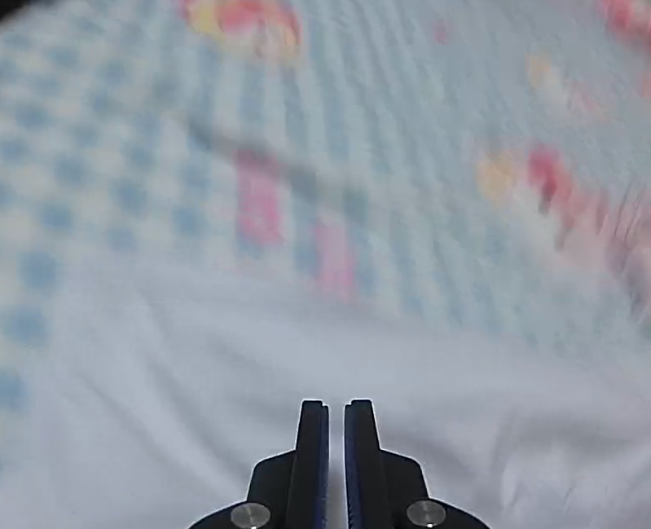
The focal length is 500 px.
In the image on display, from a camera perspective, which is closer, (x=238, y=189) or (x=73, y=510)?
(x=73, y=510)

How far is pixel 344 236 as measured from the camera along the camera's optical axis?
0.841ft

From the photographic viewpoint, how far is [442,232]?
0.30 metres

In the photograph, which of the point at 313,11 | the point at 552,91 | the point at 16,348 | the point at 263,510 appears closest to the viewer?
the point at 263,510

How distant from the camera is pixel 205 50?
0.30m

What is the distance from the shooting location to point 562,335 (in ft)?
0.94

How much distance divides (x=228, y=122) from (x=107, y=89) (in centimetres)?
6.9

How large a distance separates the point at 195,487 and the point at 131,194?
128 millimetres

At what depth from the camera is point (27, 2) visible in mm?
239

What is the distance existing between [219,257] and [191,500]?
0.349 ft

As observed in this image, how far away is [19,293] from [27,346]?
0.069ft

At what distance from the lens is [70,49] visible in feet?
0.78

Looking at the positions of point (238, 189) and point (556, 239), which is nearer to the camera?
point (238, 189)

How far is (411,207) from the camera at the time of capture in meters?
0.29

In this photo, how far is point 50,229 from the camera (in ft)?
0.58

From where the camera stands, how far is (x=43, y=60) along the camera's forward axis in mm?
222

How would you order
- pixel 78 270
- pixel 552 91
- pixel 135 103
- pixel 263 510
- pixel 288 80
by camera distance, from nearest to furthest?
pixel 263 510 → pixel 78 270 → pixel 135 103 → pixel 288 80 → pixel 552 91

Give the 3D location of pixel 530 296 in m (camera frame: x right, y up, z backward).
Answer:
(0.129, -0.019, -0.298)

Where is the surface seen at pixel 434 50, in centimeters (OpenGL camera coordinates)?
(11.2, 22.2, -47.8)

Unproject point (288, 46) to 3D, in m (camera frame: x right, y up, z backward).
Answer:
(-0.027, 0.162, -0.348)

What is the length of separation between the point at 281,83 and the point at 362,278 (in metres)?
0.15

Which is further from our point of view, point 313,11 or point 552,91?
point 552,91

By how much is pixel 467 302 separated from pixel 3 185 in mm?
237
